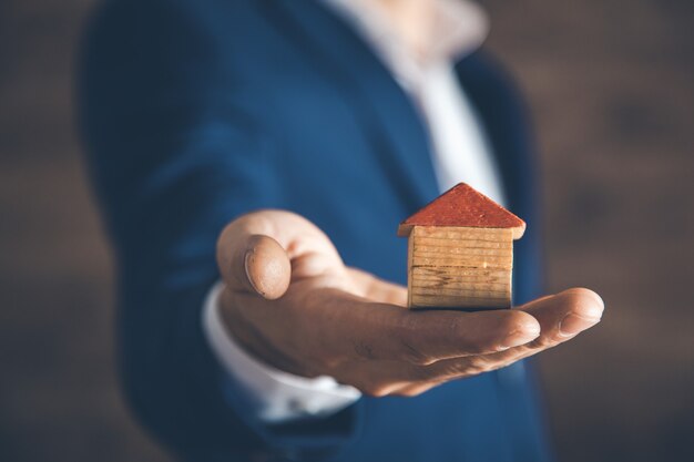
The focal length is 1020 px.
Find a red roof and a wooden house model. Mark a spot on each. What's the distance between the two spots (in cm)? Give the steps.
Red roof: pixel (463, 213), depth: about 36.6 cm
Wooden house model: pixel (460, 252), depth: about 36.9 cm
Gap in the image plane: about 1.4 cm
Depth gap = 36.9 - 36.6 = 0.3 cm
Straight-line distance = sqrt(gap in the image plane^2 + depth gap^2) = sqrt(1.4^2 + 0.3^2) = 1.4 cm
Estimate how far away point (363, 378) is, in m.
0.40
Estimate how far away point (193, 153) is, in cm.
53.1
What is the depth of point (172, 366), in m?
0.49
